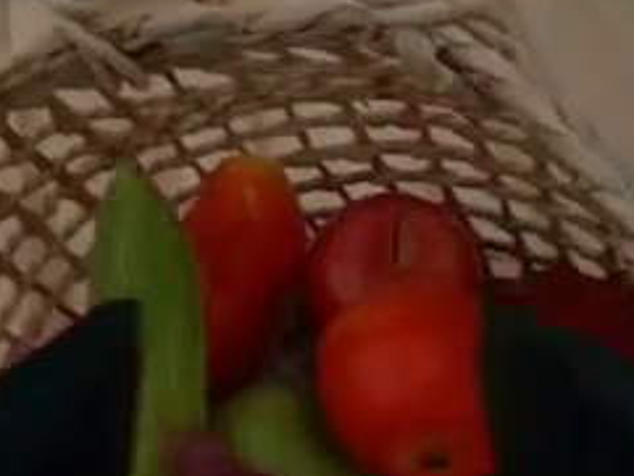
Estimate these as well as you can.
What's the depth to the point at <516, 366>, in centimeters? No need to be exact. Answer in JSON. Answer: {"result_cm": 10}
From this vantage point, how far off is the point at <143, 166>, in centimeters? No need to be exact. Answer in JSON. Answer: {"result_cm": 37}
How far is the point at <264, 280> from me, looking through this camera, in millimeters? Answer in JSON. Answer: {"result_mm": 356}
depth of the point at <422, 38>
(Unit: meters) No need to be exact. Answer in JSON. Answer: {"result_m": 0.24}
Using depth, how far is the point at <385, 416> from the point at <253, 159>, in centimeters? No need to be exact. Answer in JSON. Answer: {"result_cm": 13}
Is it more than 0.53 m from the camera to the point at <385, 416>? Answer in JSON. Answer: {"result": false}
